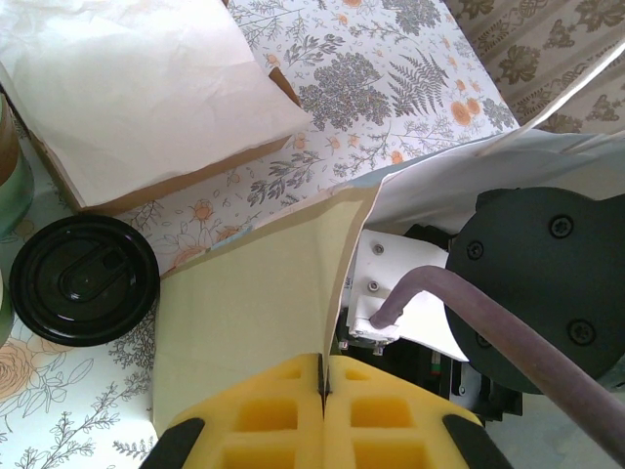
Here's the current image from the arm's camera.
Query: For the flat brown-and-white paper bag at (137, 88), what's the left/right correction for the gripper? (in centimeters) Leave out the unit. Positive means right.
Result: -14.7
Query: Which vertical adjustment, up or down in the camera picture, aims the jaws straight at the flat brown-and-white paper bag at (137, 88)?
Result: up
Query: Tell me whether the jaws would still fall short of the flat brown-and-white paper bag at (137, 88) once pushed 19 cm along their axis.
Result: yes
